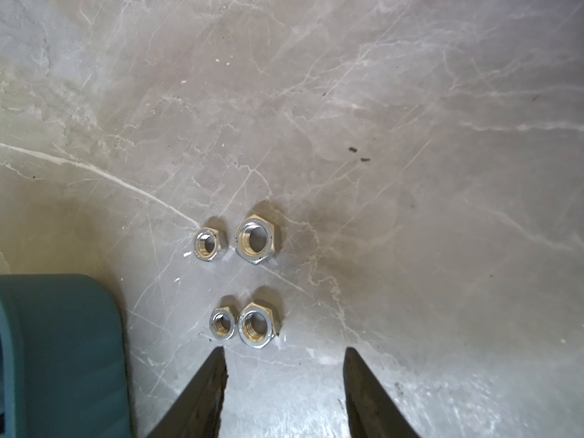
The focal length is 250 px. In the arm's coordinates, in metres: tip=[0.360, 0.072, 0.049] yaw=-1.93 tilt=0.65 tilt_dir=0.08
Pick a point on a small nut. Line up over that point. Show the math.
Small nut: pixel (210, 239)
Spot straight below the gripper: (303, 326)
Error right in the image ≈ -0.060 m
Error up in the image ≈ 0.046 m
Image right, in the arm's axes = (cos(yaw), sin(yaw)) = (cos(-1.93), sin(-1.93)) = (-0.352, -0.936)
Image up, in the arm's axes = (-sin(yaw), cos(yaw)) = (0.936, -0.352)
Move = error right × image right + error up × image up = -0.060 × (-0.352, -0.936) + 0.046 × (0.936, -0.352) = (0.064, 0.040) m
Goal = tip + move = (0.360, 0.072) + (0.064, 0.040) = (0.424, 0.112) m
Distance to move = √(0.064² + 0.040²) = 0.075 m
Lined up already (within 0.02 m)? 0.075 ≥ 0.02, so no
